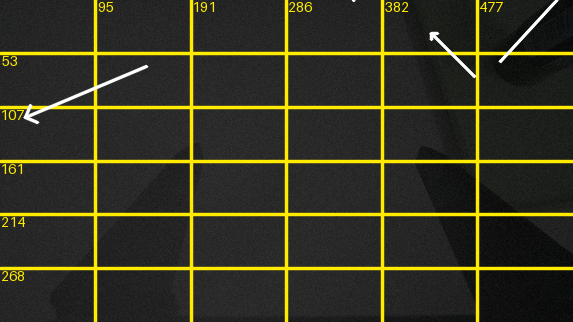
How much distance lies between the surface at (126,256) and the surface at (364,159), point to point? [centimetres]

18.9

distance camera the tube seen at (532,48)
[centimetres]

21.4

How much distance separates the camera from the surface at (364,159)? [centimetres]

22.7

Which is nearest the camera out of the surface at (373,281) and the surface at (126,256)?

surface at (126,256)

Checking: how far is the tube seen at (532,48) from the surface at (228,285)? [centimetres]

28.3

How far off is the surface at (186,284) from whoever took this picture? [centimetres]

19.8

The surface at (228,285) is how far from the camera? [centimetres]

19.9

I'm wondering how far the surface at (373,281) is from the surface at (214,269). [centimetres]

11.2

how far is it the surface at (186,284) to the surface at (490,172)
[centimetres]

24.5

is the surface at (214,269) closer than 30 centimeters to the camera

Yep

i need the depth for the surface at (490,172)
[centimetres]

22.7

